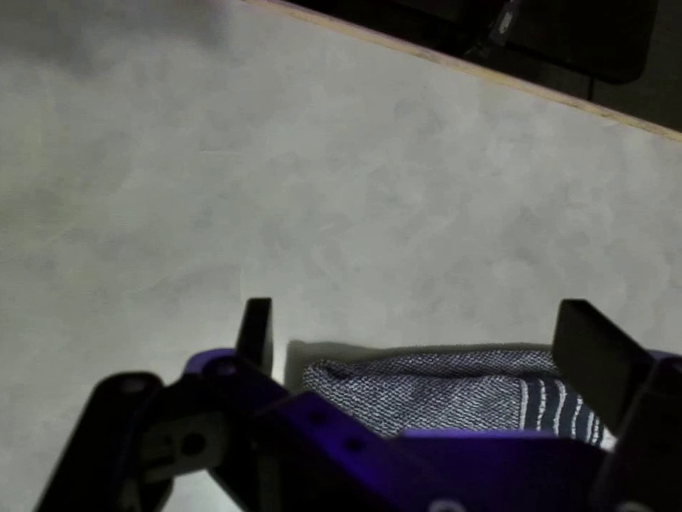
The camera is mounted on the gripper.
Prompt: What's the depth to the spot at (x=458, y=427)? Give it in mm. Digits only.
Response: 425

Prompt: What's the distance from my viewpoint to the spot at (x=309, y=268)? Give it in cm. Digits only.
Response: 41.6

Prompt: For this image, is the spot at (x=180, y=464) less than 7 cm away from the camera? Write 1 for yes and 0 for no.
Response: 0

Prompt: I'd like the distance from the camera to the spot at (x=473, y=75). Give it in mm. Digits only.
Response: 453

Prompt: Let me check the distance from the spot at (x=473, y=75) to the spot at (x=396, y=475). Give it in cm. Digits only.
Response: 43.4

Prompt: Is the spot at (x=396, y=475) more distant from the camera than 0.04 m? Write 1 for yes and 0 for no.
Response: 1

